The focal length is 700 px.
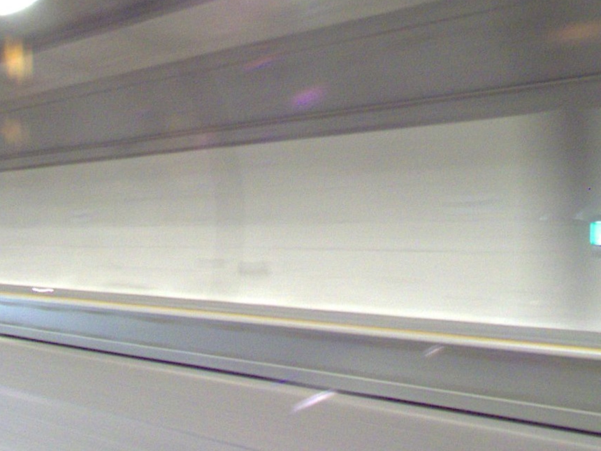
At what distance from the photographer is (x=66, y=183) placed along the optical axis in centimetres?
1673

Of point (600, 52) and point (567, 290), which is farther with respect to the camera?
point (567, 290)

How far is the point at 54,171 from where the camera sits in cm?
1691

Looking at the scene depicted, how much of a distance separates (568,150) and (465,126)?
1510 mm

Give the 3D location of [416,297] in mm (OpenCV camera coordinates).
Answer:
(1822, 1101, 11092)

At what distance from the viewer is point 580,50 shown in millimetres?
9320

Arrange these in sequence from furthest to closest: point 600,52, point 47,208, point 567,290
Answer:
point 47,208
point 567,290
point 600,52

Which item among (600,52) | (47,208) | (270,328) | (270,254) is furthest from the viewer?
(47,208)

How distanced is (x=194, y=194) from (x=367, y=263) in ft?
14.0

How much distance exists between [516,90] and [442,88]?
1102mm

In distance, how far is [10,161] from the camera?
17758 mm

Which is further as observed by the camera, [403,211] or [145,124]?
[145,124]

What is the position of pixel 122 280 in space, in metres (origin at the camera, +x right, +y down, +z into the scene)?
(-3.97, 1.18, 15.38)

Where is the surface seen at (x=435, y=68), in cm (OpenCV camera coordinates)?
(200, -228, 1050)

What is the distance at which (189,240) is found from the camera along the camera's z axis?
1437 centimetres

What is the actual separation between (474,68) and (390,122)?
163 cm

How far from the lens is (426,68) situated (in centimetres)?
1055

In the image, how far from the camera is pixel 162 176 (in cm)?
1467

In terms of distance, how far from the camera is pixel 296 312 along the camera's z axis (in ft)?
38.5

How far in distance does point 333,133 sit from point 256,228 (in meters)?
2.52

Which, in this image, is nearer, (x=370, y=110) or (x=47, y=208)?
(x=370, y=110)

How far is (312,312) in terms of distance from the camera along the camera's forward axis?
11.7 meters

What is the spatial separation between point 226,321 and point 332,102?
392 cm
